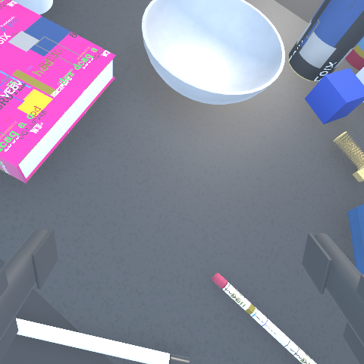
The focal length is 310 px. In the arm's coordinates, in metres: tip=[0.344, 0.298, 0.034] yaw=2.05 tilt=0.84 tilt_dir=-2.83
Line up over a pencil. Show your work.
Pencil: at (262, 320)
Going straight down, the gripper lands at: (148, 281)
Offset right in the picture ≈ 0.084 m
Offset up in the picture ≈ -0.025 m
Picture right, in the arm's axes = (cos(yaw), sin(yaw)) = (cos(2.05), sin(2.05)) = (-0.461, 0.887)
Picture up, in the arm's axes = (-sin(yaw), cos(yaw)) = (-0.887, -0.461)
Move = offset right * picture right + offset up * picture up = 0.084 * (-0.461, 0.887) + (-0.025) * (-0.887, -0.461) = (-0.017, 0.086) m
Goal = tip + move = (0.344, 0.298) + (-0.017, 0.086) = (0.327, 0.384) m
Length of the move = sqrt((-0.017)^2 + 0.086^2) = 0.088 m
Lined up already (within 0.02 m)? 0.088 >= 0.02, so no
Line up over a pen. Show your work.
Pen: at (97, 344)
Going straight down, the gripper lands at: (148, 281)
Offset right in the picture ≈ -0.031 m
Offset up in the picture ≈ -0.040 m
Picture right, in the arm's axes = (cos(yaw), sin(yaw)) = (cos(2.05), sin(2.05)) = (-0.461, 0.887)
Picture up, in the arm's axes = (-sin(yaw), cos(yaw)) = (-0.887, -0.461)
Move = offset right * picture right + offset up * picture up = -0.031 * (-0.461, 0.887) + (-0.040) * (-0.887, -0.461) = (0.050, -0.009) m
Goal = tip + move = (0.344, 0.298) + (0.050, -0.009) = (0.394, 0.289) m
Length of the move = sqrt(0.050^2 + (-0.009)^2) = 0.051 m
Lined up already (within 0.02 m)? 0.051 >= 0.02, so no
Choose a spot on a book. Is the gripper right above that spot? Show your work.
Book: at (10, 81)
Going straight down, the gripper lands at: (148, 281)
Offset right in the picture ≈ -0.120 m
Offset up in the picture ≈ 0.144 m
Picture right, in the arm's axes = (cos(yaw), sin(yaw)) = (cos(2.05), sin(2.05)) = (-0.461, 0.887)
Picture up, in the arm's axes = (-sin(yaw), cos(yaw)) = (-0.887, -0.461)
Move = offset right * picture right + offset up * picture up = -0.120 * (-0.461, 0.887) + 0.144 * (-0.887, -0.461) = (-0.072, -0.173) m
Goal = tip + move = (0.344, 0.298) + (-0.072, -0.173) = (0.272, 0.125) m
Length of the move = sqrt((-0.072)^2 + (-0.173)^2) = 0.187 m
Lined up (within 0.02 m)? 0.187 >= 0.02, so no
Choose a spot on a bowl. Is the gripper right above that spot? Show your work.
Bowl: at (212, 48)
Going straight down, the gripper lands at: (148, 281)
Offset right in the picture ≈ 0.058 m
Offset up in the picture ≈ 0.247 m
Picture right, in the arm's axes = (cos(yaw), sin(yaw)) = (cos(2.05), sin(2.05)) = (-0.461, 0.887)
Picture up, in the arm's axes = (-sin(yaw), cos(yaw)) = (-0.887, -0.461)
Move = offset right * picture right + offset up * picture up = 0.058 * (-0.461, 0.887) + 0.247 * (-0.887, -0.461) = (-0.246, -0.062) m
Goal = tip + move = (0.344, 0.298) + (-0.246, -0.062) = (0.098, 0.236) m
Length of the move = sqrt((-0.246)^2 + (-0.062)^2) = 0.254 m
Lined up (within 0.02 m)? 0.254 >= 0.02, so no
